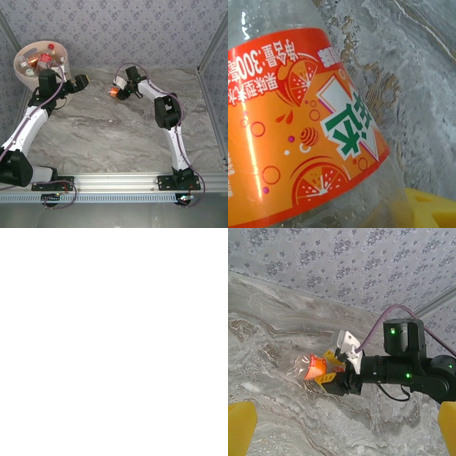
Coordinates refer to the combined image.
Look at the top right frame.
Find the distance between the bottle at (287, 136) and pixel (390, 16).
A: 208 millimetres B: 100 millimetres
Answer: B: 100 millimetres
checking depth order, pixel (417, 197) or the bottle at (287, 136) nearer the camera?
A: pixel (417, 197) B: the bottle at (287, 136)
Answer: B: the bottle at (287, 136)
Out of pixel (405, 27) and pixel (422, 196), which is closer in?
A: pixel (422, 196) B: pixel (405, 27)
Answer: A: pixel (422, 196)
